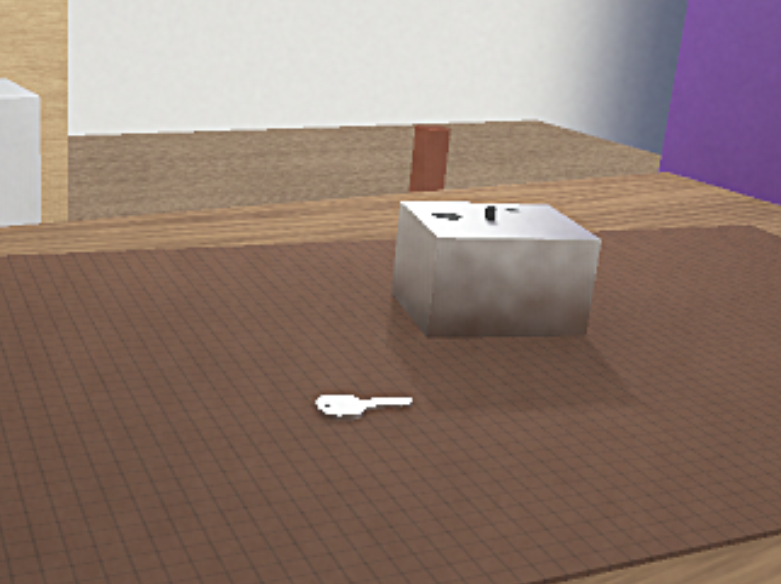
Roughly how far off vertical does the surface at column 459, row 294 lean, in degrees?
about 0°
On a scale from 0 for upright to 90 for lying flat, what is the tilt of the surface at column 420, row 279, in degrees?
about 0°
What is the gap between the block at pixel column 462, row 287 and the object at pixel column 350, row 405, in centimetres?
about 9.1 centimeters
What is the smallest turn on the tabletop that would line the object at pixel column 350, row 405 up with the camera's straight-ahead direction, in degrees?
about 68°
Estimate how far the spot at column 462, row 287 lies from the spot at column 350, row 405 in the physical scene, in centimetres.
about 12.8 centimeters
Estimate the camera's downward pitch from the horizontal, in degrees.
about 19°
